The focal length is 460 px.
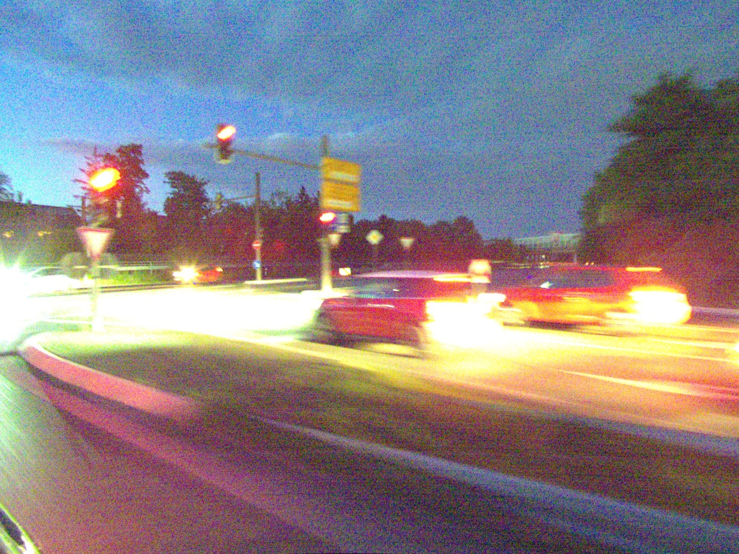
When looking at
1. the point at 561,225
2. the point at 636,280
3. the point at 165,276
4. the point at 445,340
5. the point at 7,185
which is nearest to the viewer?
the point at 445,340

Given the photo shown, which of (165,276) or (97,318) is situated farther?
(165,276)

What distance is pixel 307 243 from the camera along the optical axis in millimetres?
65643

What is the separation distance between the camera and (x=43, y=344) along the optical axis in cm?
841

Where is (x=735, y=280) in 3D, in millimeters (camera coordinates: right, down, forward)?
(15087, 114, 19592)

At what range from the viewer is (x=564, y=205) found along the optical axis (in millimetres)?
29190

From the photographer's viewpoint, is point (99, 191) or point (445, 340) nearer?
point (445, 340)

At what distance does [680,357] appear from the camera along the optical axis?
758 centimetres

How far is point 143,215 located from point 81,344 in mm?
62678

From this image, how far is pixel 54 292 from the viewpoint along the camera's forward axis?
2443cm

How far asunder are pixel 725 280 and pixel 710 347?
14250mm

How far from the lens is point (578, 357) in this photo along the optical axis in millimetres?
7768

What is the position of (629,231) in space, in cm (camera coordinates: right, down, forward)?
(1521, -257, 2761)

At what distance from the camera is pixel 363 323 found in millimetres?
8519

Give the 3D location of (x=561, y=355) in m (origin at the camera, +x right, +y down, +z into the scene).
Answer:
(3.23, 1.30, 7.91)

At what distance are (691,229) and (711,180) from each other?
7.08 ft

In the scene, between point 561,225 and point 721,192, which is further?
point 561,225

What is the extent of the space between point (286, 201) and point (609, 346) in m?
56.1

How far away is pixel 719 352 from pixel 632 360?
1815 millimetres

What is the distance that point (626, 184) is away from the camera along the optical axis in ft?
76.7

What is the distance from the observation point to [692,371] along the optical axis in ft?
22.1

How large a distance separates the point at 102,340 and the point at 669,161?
26.3m

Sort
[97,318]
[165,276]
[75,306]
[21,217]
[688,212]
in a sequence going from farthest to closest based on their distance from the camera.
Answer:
1. [165,276]
2. [21,217]
3. [688,212]
4. [75,306]
5. [97,318]
